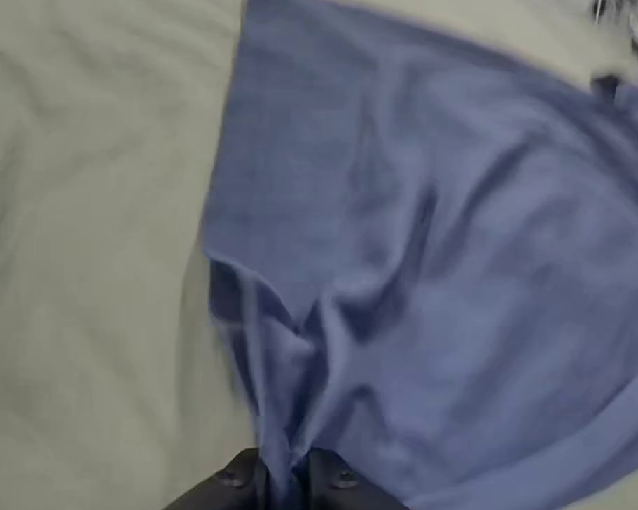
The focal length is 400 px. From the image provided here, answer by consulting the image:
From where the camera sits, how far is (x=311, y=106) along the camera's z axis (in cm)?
24.7

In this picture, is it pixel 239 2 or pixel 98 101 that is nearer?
pixel 98 101

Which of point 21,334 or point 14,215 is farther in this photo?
point 14,215

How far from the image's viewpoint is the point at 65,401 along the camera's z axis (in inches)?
5.14

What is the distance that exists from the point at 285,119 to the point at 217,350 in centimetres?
14.8

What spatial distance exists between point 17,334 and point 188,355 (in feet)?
0.27

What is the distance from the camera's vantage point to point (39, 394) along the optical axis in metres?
0.13

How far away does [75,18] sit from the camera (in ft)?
0.98

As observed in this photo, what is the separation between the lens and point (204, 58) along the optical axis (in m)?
0.27

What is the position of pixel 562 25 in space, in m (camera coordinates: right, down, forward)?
(0.534, -0.505, 0.675)

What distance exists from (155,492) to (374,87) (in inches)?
10.74

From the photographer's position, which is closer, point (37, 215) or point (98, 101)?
point (37, 215)

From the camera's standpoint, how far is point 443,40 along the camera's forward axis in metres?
0.36

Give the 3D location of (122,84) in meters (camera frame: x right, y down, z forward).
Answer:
(-0.135, -0.123, 0.241)

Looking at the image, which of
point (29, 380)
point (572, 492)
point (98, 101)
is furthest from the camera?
point (98, 101)

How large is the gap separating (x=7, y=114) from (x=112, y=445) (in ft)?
0.78

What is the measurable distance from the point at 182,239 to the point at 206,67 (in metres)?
0.16

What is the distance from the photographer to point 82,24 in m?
0.29

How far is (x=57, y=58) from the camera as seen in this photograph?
0.25 metres

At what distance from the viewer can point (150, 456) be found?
0.420ft

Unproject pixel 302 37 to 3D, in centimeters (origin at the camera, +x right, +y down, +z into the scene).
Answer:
(-1.1, -17.9, 29.6)

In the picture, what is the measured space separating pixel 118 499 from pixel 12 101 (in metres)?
0.27

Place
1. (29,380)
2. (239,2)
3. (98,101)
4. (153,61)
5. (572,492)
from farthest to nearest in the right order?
1. (239,2)
2. (153,61)
3. (98,101)
4. (572,492)
5. (29,380)
